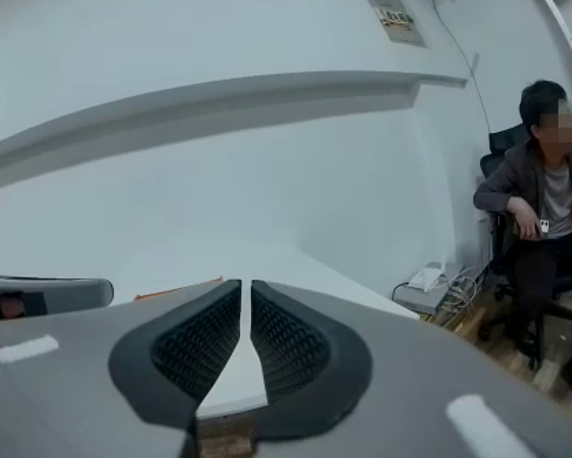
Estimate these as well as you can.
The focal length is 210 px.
- the spot at pixel (379, 209) farther than the spot at pixel (257, 254) by (meters): 0.19
- distance between the spot at pixel (405, 157) and the spot at pixel (140, 228) (meters): 1.45
- the spot at pixel (339, 107) camera range (meters): 0.96
- the spot at pixel (233, 368) camera distance (meters): 0.36
